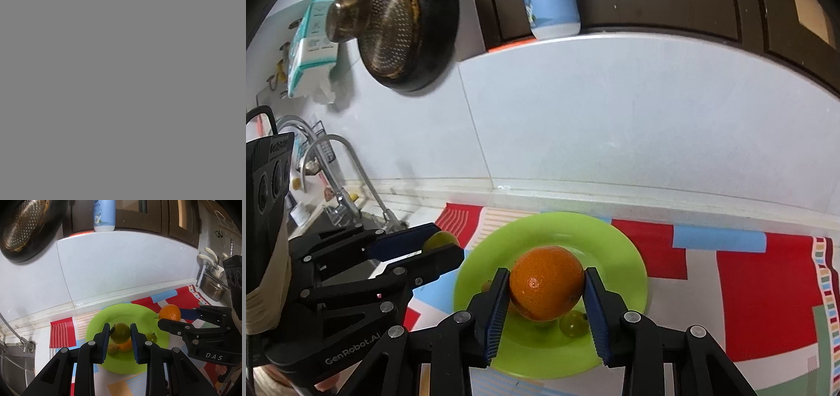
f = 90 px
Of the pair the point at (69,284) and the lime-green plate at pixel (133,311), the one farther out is the lime-green plate at pixel (133,311).
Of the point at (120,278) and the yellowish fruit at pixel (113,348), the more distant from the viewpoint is the point at (120,278).
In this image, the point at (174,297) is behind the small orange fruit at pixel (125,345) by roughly 17.5 cm.
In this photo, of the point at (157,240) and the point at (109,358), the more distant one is the point at (157,240).
